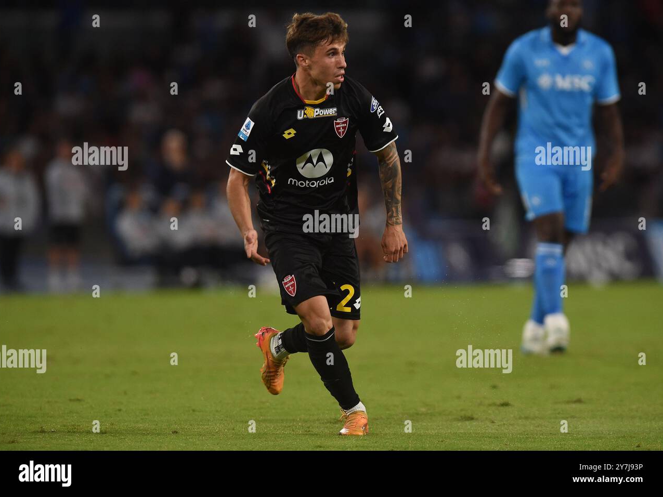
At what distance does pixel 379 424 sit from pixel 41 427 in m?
2.17

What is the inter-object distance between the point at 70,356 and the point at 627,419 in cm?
595

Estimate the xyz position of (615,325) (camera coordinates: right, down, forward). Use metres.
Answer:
(3.55, 0.97, 13.46)

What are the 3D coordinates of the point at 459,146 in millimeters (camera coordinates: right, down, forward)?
(2936, -2324, 24596)

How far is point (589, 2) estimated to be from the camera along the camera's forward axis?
27786mm

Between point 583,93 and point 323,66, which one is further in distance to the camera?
point 583,93

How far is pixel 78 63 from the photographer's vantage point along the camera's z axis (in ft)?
80.0

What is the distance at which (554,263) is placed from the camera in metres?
10.3

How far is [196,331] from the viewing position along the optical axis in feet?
42.8

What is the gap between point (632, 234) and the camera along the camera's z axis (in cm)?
2082

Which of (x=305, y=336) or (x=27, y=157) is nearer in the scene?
(x=305, y=336)

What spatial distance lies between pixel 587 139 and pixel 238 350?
4.24 m

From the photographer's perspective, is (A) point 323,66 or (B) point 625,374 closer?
(A) point 323,66

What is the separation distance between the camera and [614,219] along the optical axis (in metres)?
21.8

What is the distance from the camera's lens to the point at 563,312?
1519cm

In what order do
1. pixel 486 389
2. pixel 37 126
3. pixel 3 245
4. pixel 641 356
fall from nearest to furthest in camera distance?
pixel 486 389 → pixel 641 356 → pixel 3 245 → pixel 37 126

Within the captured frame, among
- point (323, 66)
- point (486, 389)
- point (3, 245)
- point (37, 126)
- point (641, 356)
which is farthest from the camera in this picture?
point (37, 126)

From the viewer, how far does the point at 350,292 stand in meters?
7.38

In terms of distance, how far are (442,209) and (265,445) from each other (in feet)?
56.1

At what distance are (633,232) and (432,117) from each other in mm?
6142

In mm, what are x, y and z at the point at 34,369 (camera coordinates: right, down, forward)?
(-2729, 1111, 9889)

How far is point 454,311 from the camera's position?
1603cm

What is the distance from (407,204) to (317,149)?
15.0 m
